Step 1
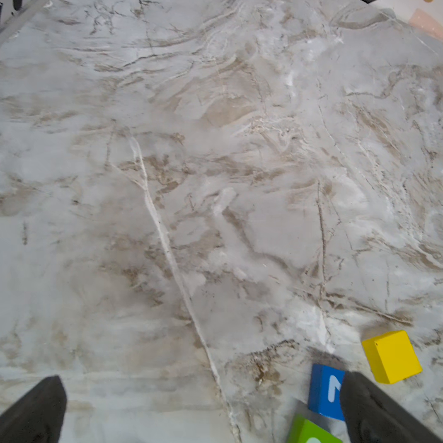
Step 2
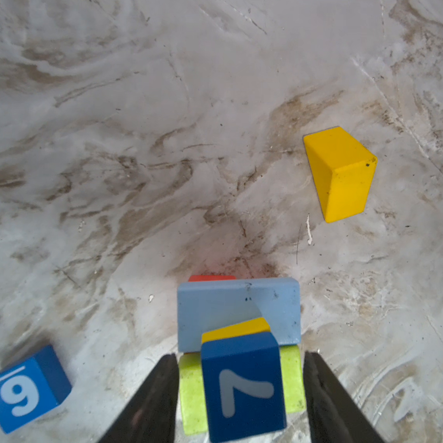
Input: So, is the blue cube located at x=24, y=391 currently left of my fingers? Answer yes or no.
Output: Yes.
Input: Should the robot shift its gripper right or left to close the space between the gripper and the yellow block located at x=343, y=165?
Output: Right.
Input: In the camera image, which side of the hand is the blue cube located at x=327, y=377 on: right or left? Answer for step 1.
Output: Right.
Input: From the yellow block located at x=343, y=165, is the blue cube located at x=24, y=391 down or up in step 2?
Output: Down.
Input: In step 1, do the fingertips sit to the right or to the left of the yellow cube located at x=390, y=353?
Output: Left.
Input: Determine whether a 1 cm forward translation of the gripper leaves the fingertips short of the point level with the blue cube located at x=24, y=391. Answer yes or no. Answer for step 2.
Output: Yes.
